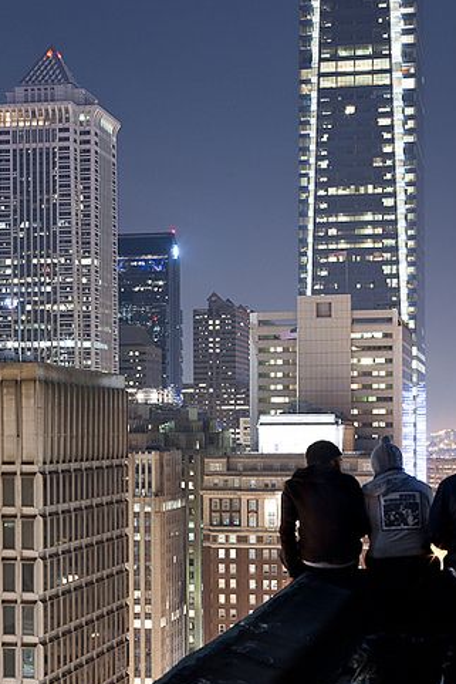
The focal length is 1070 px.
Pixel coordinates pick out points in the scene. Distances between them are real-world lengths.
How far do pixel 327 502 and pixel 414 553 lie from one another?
0.92 meters

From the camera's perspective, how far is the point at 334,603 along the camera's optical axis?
8575 millimetres

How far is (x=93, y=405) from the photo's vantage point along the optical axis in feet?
186

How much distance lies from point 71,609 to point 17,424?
33.8 ft

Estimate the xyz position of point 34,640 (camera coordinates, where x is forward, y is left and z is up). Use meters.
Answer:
(47.09, 8.62, -13.31)

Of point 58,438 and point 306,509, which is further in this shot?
point 58,438

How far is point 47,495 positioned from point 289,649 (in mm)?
43683

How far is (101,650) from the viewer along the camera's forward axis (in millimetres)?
56832

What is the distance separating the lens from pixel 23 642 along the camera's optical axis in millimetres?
46997

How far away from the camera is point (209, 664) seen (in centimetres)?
587

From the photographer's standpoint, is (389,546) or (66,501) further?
(66,501)

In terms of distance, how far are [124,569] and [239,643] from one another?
5690 cm

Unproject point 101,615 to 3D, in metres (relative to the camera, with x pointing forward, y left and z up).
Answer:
(57.03, 6.83, -14.73)

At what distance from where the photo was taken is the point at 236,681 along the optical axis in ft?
18.7

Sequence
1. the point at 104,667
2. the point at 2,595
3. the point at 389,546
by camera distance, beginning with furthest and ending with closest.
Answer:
the point at 104,667, the point at 2,595, the point at 389,546

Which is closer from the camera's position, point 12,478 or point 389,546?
point 389,546

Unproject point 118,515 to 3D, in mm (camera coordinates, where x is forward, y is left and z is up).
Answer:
(60223, 6215, -9850)

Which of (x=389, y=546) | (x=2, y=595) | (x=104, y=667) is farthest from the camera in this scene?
(x=104, y=667)

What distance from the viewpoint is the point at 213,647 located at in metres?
6.26

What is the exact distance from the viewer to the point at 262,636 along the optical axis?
6905 millimetres

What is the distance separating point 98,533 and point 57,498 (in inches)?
284

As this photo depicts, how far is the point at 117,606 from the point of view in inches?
2359

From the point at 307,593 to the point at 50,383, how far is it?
1614 inches
